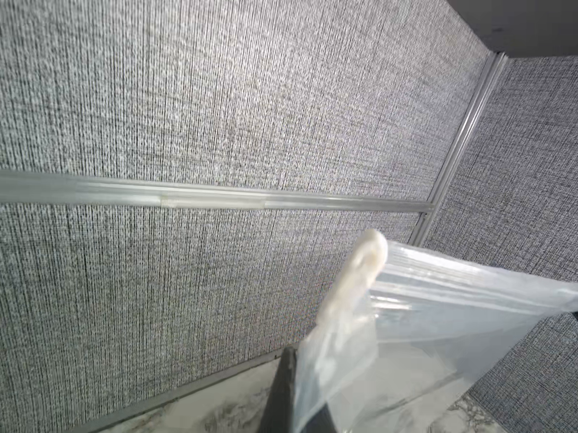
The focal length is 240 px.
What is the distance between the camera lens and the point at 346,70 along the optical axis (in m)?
0.502

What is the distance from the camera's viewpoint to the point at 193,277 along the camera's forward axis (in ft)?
1.711

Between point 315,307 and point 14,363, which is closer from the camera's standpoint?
point 14,363

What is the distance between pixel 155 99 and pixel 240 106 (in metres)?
0.130

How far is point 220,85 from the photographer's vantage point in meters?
0.397

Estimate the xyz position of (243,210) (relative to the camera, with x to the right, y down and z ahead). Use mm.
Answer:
(-97, -10, 517)

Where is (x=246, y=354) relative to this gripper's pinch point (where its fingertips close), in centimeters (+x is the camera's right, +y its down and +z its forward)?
(-12.3, 31.7, 59.1)

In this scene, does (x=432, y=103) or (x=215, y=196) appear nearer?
(x=215, y=196)

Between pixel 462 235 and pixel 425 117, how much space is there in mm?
399

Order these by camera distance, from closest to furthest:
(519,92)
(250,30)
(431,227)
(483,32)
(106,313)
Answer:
(250,30), (106,313), (483,32), (519,92), (431,227)

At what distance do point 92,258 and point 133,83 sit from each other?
0.273m

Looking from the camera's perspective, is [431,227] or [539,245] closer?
[539,245]

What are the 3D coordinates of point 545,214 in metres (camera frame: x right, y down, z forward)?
(0.700, -0.004, 0.652)

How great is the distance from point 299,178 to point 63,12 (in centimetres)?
41.3

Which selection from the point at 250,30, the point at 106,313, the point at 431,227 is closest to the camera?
the point at 250,30

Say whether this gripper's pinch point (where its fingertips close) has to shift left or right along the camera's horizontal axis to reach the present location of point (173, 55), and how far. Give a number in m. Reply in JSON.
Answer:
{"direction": "left", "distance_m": 0.166}

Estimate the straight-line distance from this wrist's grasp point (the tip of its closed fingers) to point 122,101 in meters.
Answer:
0.395

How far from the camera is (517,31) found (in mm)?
577

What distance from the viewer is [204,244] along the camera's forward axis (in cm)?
50.5

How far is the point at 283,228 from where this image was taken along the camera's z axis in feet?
1.954

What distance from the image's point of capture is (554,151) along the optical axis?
2.096 feet

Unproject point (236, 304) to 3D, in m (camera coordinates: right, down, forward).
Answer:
(-0.133, 0.210, 0.613)

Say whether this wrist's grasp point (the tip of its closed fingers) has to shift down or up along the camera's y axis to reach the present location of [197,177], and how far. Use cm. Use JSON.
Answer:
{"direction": "up", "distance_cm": 11.7}

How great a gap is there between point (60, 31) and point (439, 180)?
970 millimetres

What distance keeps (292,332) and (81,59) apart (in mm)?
752

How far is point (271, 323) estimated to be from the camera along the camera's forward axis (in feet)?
2.321

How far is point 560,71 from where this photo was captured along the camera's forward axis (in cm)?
62.8
